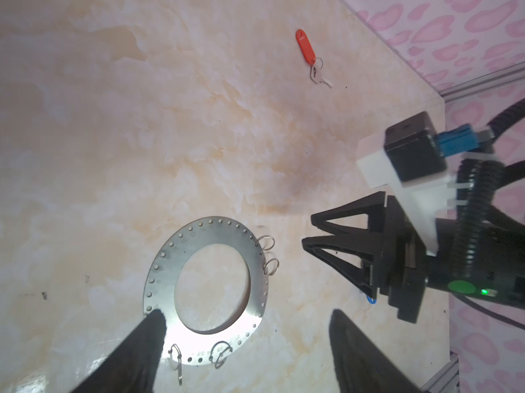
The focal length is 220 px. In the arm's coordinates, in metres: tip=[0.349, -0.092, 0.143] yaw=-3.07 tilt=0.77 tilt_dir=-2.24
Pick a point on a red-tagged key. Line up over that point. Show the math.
Red-tagged key: pixel (304, 46)
Spot straight below the gripper: (161, 264)
Offset right in the picture: about 0.191 m
Offset up in the picture: about 0.275 m
Picture right, in the arm's axes = (cos(yaw), sin(yaw)) = (cos(-3.07), sin(-3.07)) = (-0.997, -0.072)
Picture up, in the arm's axes = (-sin(yaw), cos(yaw)) = (0.072, -0.997)
Move = offset right * picture right + offset up * picture up = 0.191 * (-0.997, -0.072) + 0.275 * (0.072, -0.997) = (-0.171, -0.288) m
Goal = tip + move = (0.349, -0.092) + (-0.171, -0.288) = (0.178, -0.380) m
Length of the move = sqrt((-0.171)^2 + (-0.288)^2) = 0.335 m
Lined up to begin with (within 0.02 m)? 0.335 >= 0.02, so no
